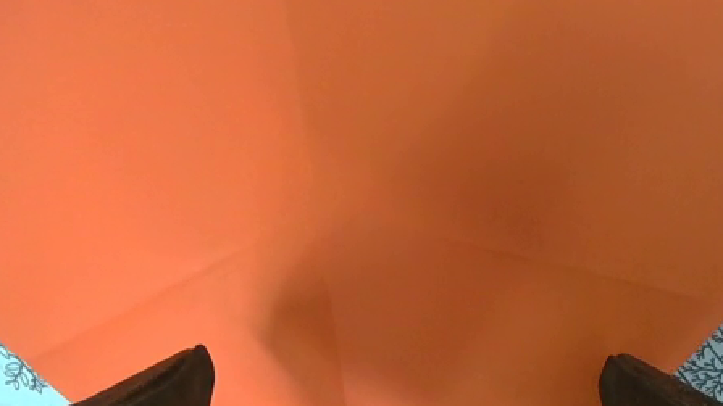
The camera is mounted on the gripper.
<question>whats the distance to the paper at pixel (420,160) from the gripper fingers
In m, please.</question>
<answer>0.050</answer>
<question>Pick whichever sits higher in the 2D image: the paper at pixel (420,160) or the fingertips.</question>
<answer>the paper at pixel (420,160)</answer>
